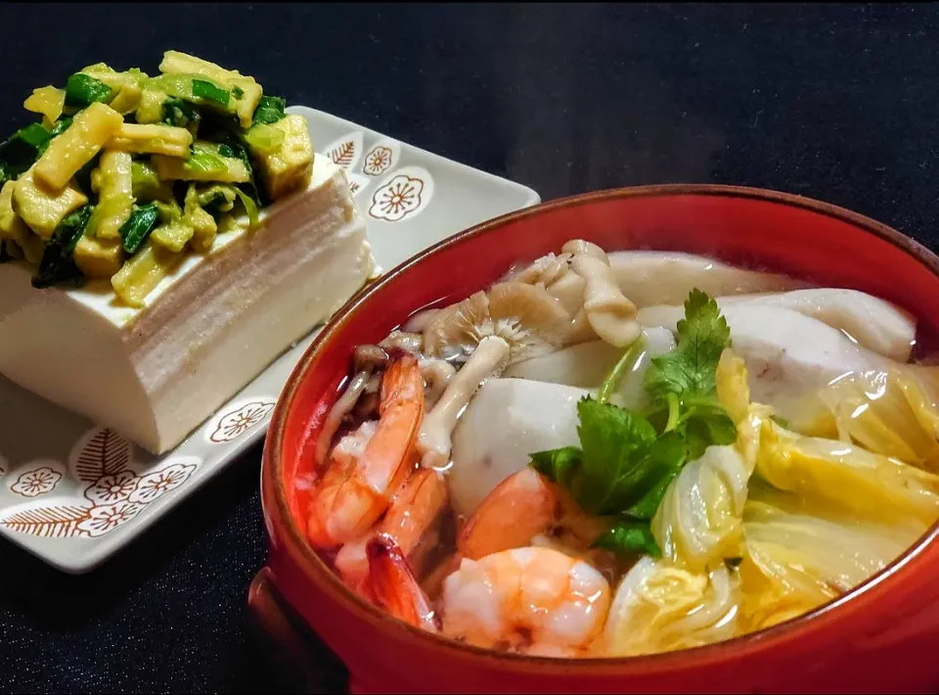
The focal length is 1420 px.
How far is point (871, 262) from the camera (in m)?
0.281
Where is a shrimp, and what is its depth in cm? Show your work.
Pixel: (501, 599)
Edge pixels: (372, 583), (606, 613)
Apparent span = sqrt((606 - 372)^2 + (613 - 583)^2) = 236 px
True span: about 4.0 cm
Distance from the camera = focal length * true span / apparent span = 1420 * 4.0 / 236 = 24.1 cm
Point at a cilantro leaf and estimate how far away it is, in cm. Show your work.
Pixel: (651, 439)
Edge pixels: (595, 544), (720, 313)
Apparent span = sqrt((720 - 595)^2 + (544 - 313)^2) = 263 px
True span: about 4.7 cm
Distance from the camera = focal length * true span / apparent span = 1420 * 4.7 / 263 = 25.4 cm
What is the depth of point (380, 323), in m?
0.301
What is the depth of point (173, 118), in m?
0.374
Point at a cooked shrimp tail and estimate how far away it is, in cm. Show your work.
Pixel: (370, 462)
Edge pixels: (323, 546), (417, 360)
Apparent span = sqrt((417 - 323)^2 + (546 - 360)^2) = 208 px
True span: about 4.0 cm
Distance from the camera = focal length * true span / apparent span = 1420 * 4.0 / 208 = 27.3 cm
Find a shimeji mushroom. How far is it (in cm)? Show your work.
Pixel: (500, 320)
Edge pixels: (424, 334), (568, 314)
Apparent span = sqrt((568 - 424)^2 + (334 - 314)^2) = 145 px
True span: about 3.1 cm
Distance from the camera = focal length * true span / apparent span = 1420 * 3.1 / 145 = 30.4 cm
